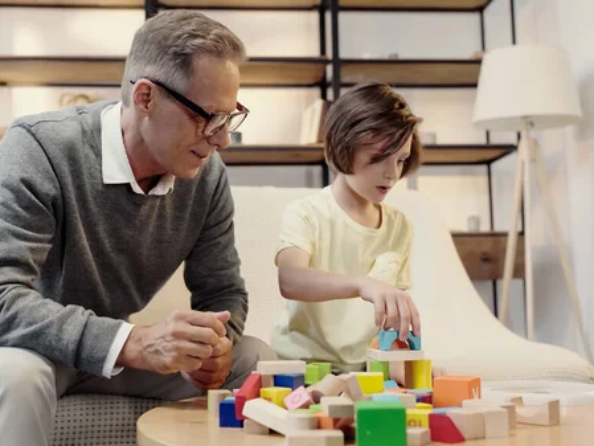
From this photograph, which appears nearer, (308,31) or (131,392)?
(131,392)

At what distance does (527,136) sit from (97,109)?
223 cm

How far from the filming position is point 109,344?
3.80 feet

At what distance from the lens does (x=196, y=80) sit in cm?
134

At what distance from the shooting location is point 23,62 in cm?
364

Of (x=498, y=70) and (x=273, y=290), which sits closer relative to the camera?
(x=273, y=290)

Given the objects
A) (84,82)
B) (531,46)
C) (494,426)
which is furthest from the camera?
(84,82)

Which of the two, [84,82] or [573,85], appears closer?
[573,85]

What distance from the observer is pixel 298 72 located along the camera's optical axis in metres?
3.87

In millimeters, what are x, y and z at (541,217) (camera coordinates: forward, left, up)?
(3669, -1151, 25)

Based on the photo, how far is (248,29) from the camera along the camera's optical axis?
413 centimetres

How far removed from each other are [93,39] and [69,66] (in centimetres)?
37

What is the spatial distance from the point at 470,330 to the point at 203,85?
3.37 ft

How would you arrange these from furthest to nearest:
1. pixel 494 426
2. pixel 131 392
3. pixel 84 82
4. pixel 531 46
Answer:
pixel 84 82
pixel 531 46
pixel 131 392
pixel 494 426

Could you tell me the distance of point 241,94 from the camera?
410cm

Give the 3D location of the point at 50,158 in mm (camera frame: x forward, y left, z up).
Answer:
(1355, 435, 115)

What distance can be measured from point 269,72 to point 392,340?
289cm

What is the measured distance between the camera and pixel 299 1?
4000 mm

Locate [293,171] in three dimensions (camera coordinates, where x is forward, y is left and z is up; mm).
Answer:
(4040, 21, 270)

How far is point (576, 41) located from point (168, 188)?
8.22 feet

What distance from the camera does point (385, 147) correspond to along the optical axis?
158cm

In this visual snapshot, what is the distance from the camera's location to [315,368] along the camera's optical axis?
3.82 ft

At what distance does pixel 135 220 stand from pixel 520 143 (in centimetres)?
233
